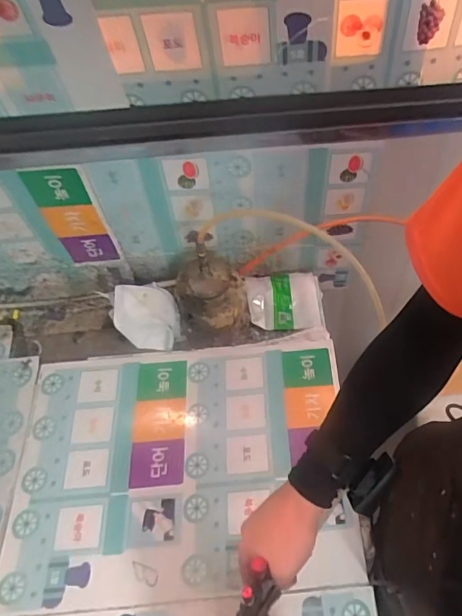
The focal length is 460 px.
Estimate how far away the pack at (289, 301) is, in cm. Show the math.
Edges: (247, 301), (322, 301)
Actual span ≈ 14.7 cm
Span in pixels = 322 − 247 = 75 px
Depth = focal length × actual span / span in pixels = 460 × 14.7 / 75 = 90.2 cm
